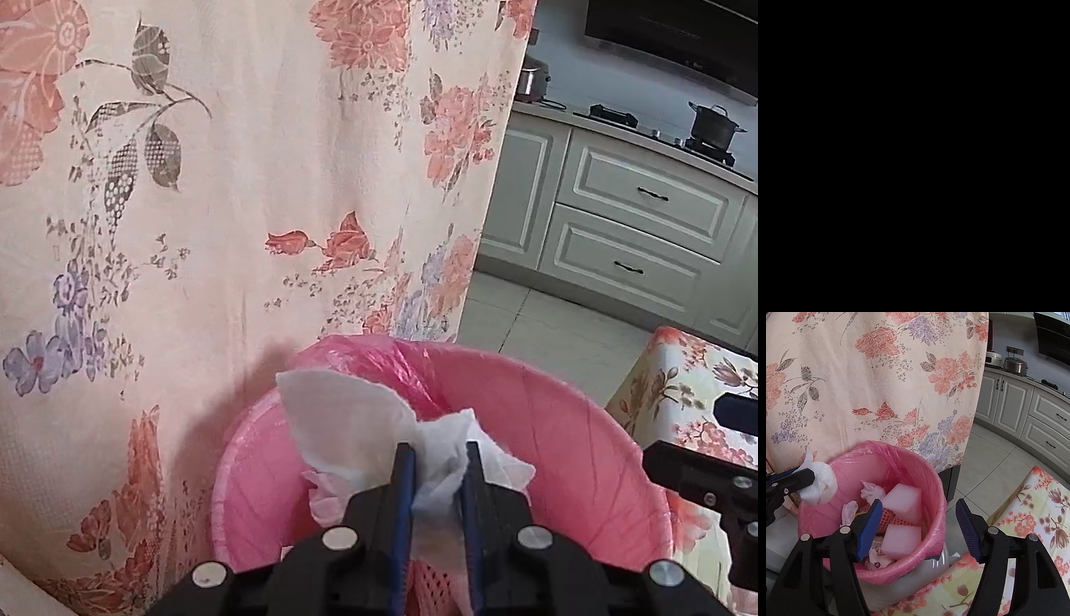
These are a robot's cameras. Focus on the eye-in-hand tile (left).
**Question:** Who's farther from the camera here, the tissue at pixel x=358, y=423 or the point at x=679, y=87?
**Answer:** Farther: the point at x=679, y=87

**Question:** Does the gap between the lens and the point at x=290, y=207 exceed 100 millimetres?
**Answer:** yes

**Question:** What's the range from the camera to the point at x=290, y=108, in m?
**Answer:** The point at x=290, y=108 sits about 0.219 metres away.

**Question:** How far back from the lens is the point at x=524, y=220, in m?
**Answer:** I'd say 1.676 metres.

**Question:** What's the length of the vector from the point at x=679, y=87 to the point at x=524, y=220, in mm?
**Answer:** Estimated: 1079 millimetres.

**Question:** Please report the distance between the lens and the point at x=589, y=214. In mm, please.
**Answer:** The point at x=589, y=214 sits about 1521 millimetres away.

